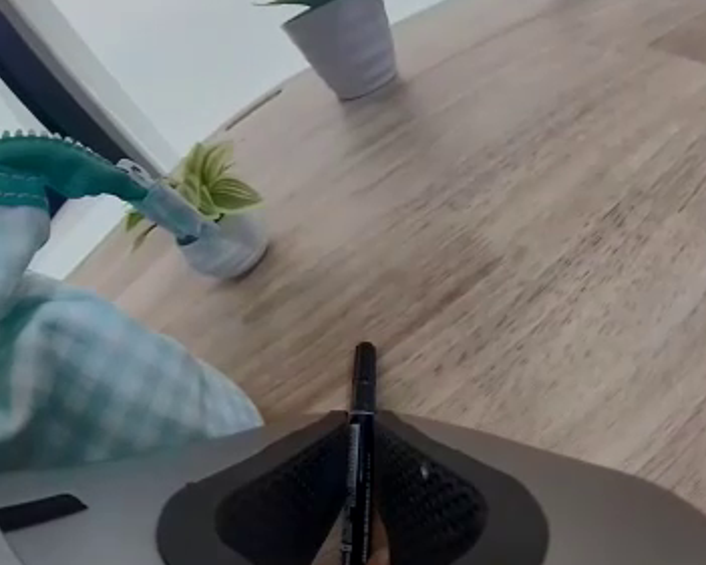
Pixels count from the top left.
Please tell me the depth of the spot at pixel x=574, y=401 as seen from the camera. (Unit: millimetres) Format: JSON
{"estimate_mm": 84}
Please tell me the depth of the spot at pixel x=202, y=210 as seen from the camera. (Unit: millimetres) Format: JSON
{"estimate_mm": 147}
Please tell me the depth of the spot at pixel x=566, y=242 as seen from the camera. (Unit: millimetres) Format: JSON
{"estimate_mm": 114}
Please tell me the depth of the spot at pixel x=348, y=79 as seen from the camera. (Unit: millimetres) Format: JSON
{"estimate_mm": 273}
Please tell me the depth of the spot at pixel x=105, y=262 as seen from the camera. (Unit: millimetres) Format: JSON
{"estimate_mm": 392}
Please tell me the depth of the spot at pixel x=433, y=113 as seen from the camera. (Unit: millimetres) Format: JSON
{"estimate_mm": 211}
